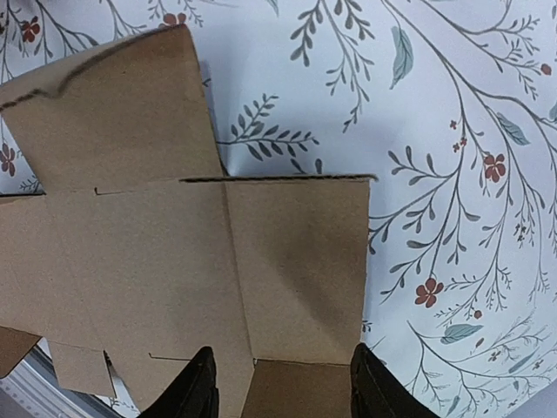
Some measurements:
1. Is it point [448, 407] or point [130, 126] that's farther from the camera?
It would be point [448, 407].
